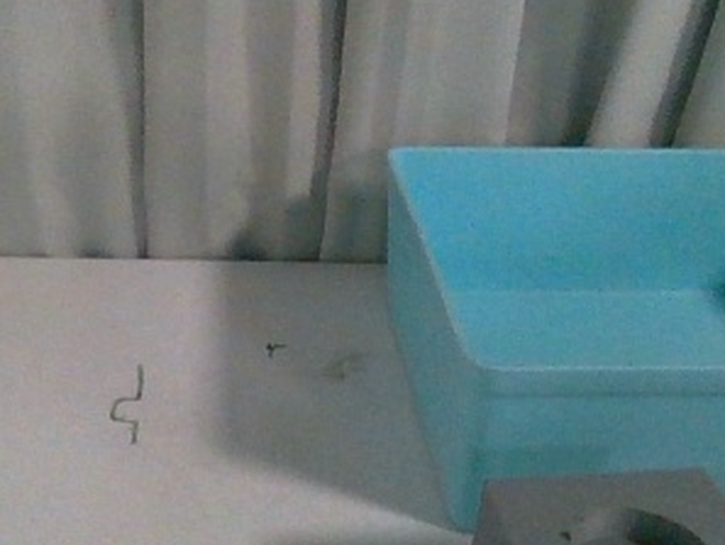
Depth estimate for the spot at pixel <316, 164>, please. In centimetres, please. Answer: around 64.5 cm
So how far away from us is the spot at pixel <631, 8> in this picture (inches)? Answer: around 24.2 in
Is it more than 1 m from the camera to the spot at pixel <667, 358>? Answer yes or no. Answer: no
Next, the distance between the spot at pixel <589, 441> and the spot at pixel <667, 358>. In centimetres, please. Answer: around 20.1 cm
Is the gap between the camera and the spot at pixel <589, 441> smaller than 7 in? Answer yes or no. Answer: no
